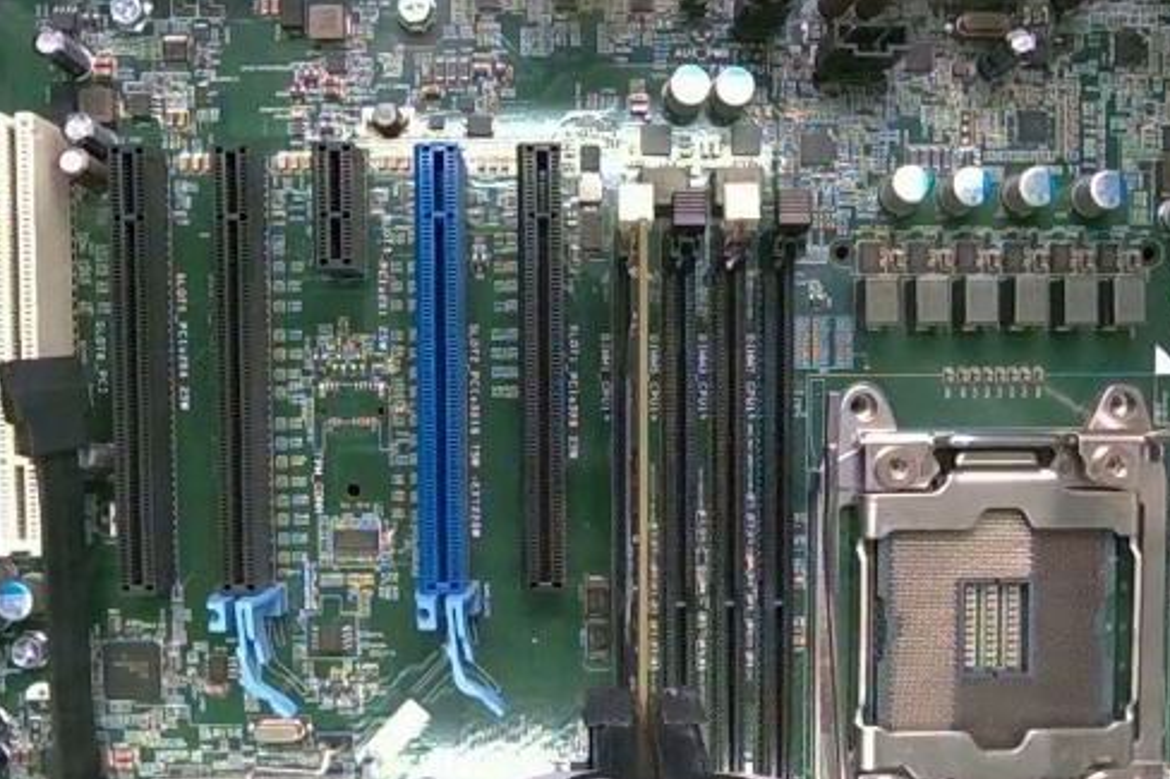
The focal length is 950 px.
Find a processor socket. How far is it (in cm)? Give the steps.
Location: (988, 619)
Endpoints: (816, 619), (1166, 619)
Apparent span = 1166 - 816 = 350 px
True span ≈ 7.7 cm
Depth = focal length × true span / apparent span = 950 × 7.7 / 350 = 20.9 cm
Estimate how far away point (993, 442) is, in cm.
19.9
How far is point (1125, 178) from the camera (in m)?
0.201
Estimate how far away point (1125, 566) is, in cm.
20.1
